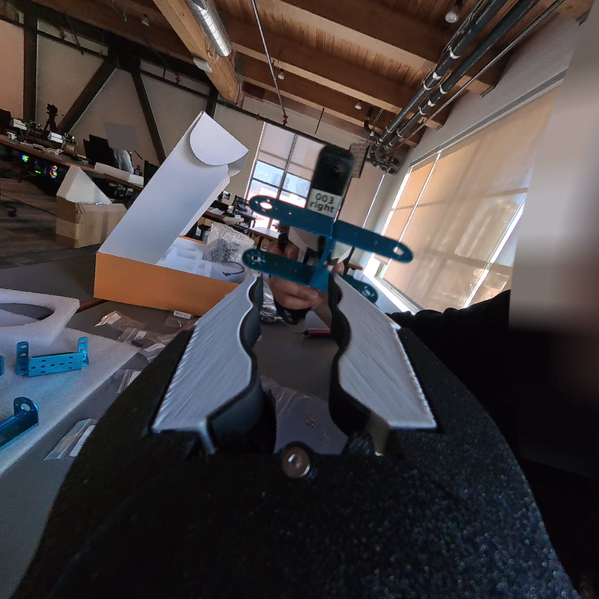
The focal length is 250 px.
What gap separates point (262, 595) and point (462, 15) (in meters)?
4.238

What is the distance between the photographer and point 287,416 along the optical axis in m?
0.340

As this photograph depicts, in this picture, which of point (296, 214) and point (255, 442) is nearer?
point (296, 214)

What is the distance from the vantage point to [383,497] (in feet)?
0.153

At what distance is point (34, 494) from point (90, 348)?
7.12 inches

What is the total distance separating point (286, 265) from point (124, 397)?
145 mm

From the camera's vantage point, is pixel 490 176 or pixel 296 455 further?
pixel 490 176

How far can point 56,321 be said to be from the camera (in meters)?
0.328

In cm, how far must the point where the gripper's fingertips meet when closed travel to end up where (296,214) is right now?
5.4

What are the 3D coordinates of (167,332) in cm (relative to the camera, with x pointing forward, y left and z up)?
(42.0, 22.1, -5.5)

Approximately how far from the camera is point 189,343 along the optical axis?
8.6 centimetres

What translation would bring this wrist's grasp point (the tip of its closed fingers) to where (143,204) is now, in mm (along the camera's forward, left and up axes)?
(256, 253, 140)

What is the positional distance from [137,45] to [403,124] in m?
5.411

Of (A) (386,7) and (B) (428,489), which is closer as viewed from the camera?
(B) (428,489)

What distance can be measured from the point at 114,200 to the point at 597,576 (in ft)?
13.865

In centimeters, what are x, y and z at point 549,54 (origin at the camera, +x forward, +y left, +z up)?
(226.1, -224.9, 220.2)

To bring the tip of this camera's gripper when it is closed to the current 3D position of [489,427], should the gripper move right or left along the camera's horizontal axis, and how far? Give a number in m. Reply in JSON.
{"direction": "right", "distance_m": 0.047}

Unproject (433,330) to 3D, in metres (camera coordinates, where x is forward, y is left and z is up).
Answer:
(0.466, -0.249, -0.058)

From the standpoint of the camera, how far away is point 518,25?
2440 millimetres

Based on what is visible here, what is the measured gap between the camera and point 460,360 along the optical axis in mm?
415

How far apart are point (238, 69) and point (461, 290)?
5.315 m

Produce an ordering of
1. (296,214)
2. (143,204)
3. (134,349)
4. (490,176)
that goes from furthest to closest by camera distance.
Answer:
(490,176)
(143,204)
(134,349)
(296,214)

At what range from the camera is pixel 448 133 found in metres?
3.779

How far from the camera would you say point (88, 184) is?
96.56 inches

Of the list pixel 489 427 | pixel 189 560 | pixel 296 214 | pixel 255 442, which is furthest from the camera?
pixel 255 442

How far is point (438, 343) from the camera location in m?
0.451

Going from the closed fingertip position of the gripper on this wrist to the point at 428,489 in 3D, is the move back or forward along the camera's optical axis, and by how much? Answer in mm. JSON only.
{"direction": "back", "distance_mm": 105}
